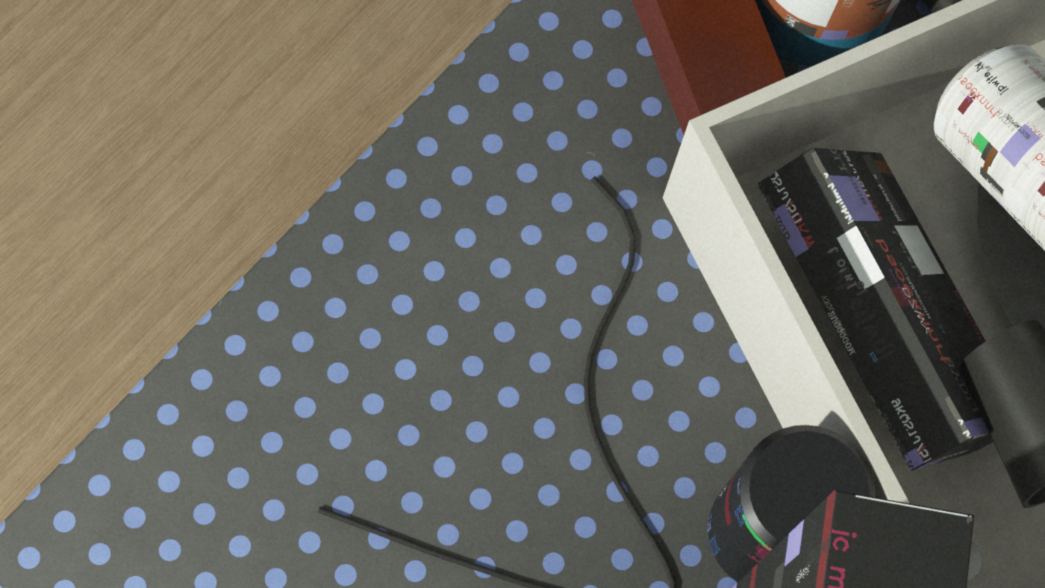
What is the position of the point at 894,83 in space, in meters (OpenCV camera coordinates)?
(0.205, -0.116, 1.095)

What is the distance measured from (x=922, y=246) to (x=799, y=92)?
0.122 m

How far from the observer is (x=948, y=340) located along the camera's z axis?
103.6cm

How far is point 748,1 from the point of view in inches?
43.43

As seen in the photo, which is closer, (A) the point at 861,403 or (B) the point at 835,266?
(B) the point at 835,266

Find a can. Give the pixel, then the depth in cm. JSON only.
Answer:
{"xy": [781, 492], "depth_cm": 95.5}

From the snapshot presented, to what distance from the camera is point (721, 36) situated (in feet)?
3.597

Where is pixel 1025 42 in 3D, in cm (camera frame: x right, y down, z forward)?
(29.0, -14.4, 114.6)

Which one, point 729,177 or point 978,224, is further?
point 978,224

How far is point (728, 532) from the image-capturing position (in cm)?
100.5

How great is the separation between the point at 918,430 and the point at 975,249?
0.159 m

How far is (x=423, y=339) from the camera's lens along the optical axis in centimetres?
109.5

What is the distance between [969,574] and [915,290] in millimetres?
159

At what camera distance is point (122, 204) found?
2049mm

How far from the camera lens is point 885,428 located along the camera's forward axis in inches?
42.88

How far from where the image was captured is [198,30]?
210.7cm

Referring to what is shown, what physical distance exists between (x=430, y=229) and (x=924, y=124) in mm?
290
